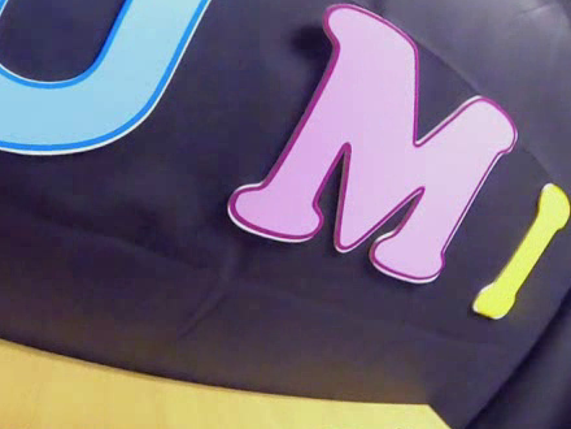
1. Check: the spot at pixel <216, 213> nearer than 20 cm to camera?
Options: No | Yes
No
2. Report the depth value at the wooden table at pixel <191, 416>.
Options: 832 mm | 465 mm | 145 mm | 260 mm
465 mm
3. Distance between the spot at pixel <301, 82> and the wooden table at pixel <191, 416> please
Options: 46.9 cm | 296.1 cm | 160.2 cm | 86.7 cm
46.9 cm
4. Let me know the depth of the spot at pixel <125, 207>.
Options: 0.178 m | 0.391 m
0.391 m
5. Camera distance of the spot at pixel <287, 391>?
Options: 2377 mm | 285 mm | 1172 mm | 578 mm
578 mm
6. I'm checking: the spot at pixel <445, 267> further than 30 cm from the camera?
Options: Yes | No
Yes
